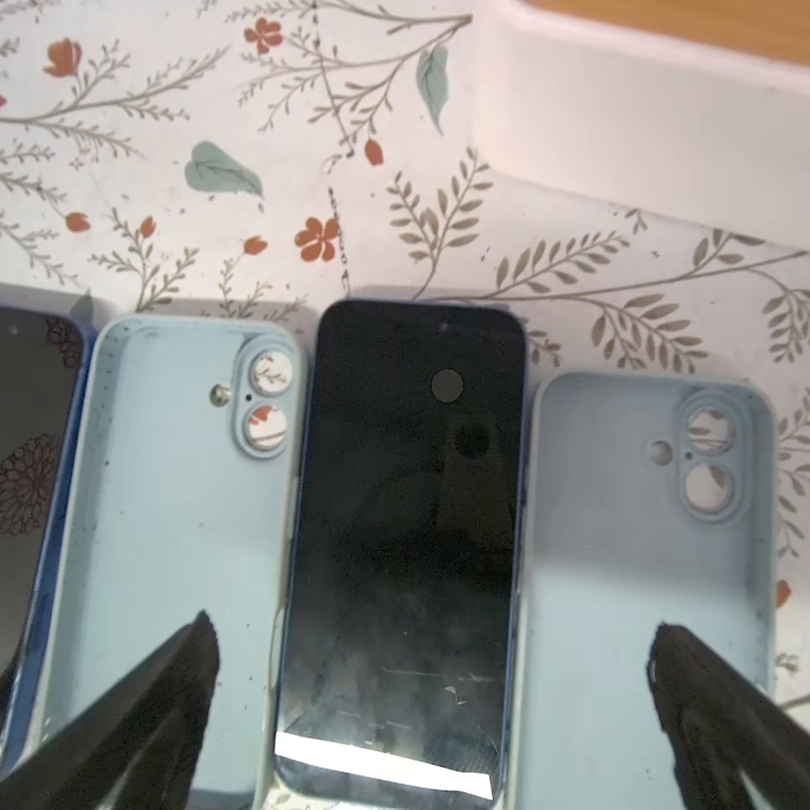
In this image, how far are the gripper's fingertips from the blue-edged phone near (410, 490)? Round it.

About 6 centimeters

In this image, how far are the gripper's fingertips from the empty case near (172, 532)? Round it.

About 11 centimeters

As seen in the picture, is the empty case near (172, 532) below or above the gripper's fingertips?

Above

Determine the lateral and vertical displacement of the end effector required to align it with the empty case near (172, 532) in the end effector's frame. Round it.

Left by 9 centimeters and down by 2 centimeters

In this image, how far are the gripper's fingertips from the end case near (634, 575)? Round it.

About 8 centimeters

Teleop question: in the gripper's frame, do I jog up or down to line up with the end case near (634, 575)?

Down

